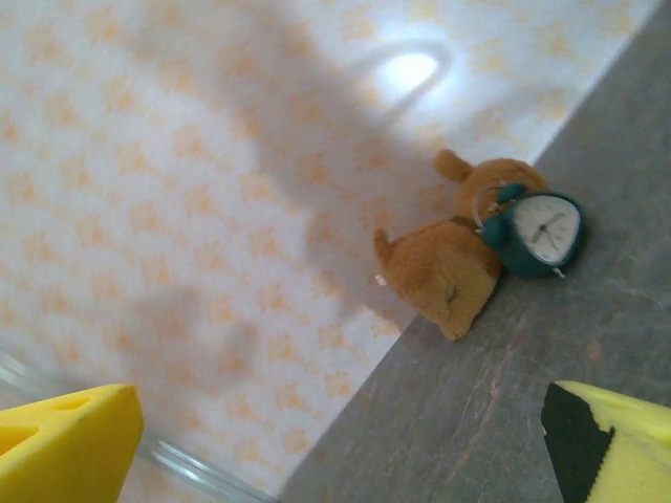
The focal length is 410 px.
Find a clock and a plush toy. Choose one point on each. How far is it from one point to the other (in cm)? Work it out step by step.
Clock: at (535, 235), depth: about 43.1 cm
Plush toy: at (441, 267), depth: about 50.5 cm
Offset in the image plane: about 8.7 cm
Depth offset = 50.5 - 43.1 = 7.4 cm
Straight-line distance = sqrt(offset in the image plane^2 + depth offset^2) = sqrt(8.7^2 + 7.4^2) = 11.4 cm
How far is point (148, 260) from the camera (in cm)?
68.3
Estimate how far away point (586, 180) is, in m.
0.494
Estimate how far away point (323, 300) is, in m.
0.699
